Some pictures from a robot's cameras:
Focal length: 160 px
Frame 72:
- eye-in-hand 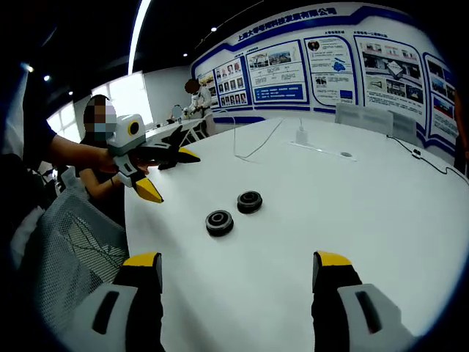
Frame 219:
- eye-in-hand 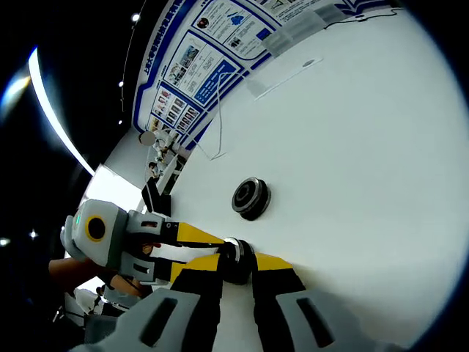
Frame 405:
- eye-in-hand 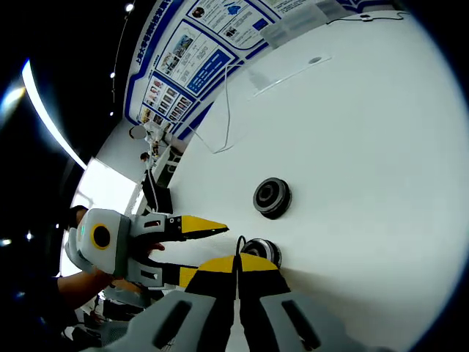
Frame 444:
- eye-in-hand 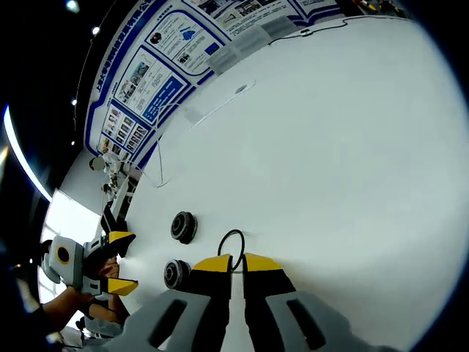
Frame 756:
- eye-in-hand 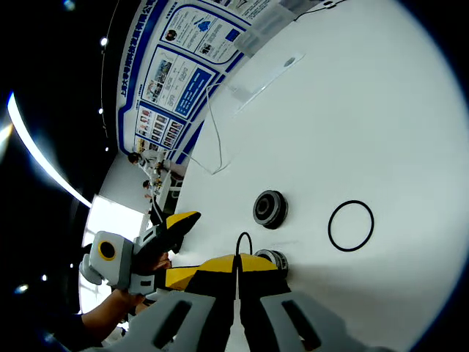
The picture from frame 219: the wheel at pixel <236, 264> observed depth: 0.114 m.
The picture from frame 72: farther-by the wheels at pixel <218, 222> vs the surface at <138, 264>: 0.144 m.
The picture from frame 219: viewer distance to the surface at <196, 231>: 0.141 m.
